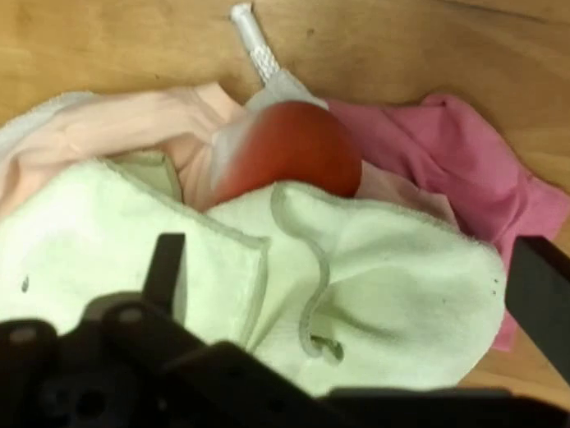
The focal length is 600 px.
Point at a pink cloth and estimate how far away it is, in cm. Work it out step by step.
Position in the image: (428, 141)
Edge pixels: (384, 107), (554, 236)
Size in pixels = √((554 − 384)² + (236 − 107)²) = 213 px
Physical size ≈ 13.5 cm
Depth = focal length × physical size / size in pixels = 600 × 13.5 / 213 = 38.0 cm
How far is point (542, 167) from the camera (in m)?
0.37
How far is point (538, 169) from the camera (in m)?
0.37
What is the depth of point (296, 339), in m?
0.29
